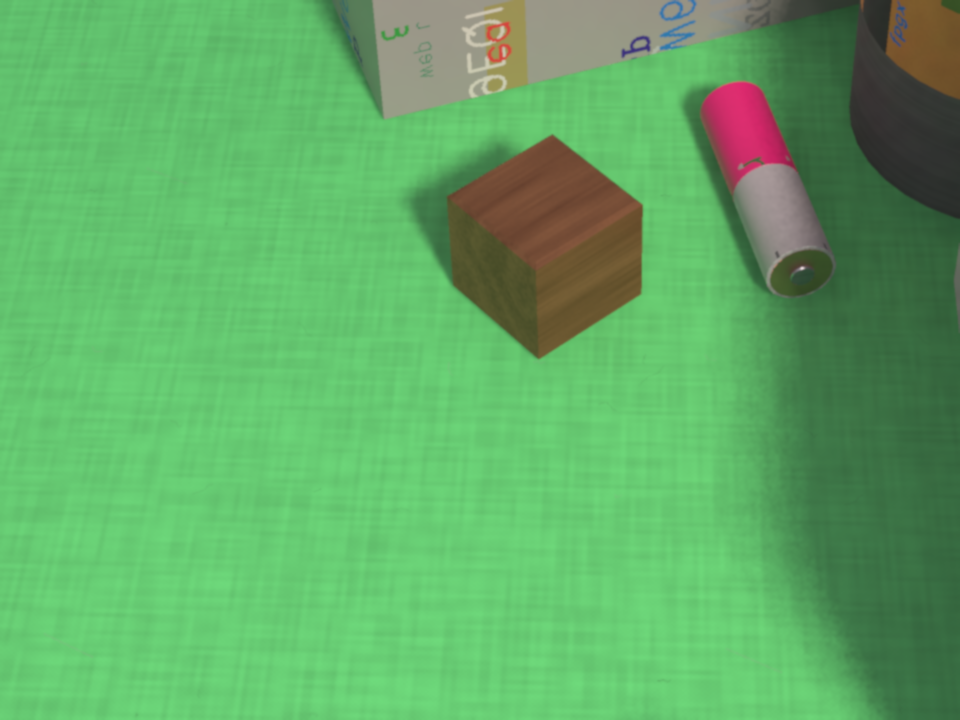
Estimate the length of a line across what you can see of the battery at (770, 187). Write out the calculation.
Real size ≈ 1.8 cm
Endpoints: (735, 203), (798, 175)
Apparent size = √((798 - 735)² + (203 - 175)²) = 69 px
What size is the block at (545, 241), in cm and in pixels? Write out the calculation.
Real size ≈ 4.7 cm
Endpoints: (497, 166), (596, 321)
Apparent size = √((596 - 497)² + (321 - 166)²) = 184 px
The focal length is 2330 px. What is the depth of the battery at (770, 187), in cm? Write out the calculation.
Distance = focal length · real size / apparent size = 2330 · 1.8 / 69 = 60.8 cm
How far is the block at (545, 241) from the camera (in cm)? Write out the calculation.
Distance = focal length · real size / apparent size = 2330 · 4.7 / 184 = 59.5 cm
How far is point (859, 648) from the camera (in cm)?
52.4
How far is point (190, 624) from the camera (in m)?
0.54
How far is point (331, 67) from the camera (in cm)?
66.5
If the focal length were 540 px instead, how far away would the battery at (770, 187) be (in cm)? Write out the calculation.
Distance = focal length · real size / apparent size = 540 · 1.8 / 69 = 14.1 cm
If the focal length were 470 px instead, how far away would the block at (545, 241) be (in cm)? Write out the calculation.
Distance = focal length · real size / apparent size = 470 · 4.7 / 184 = 12.0 cm
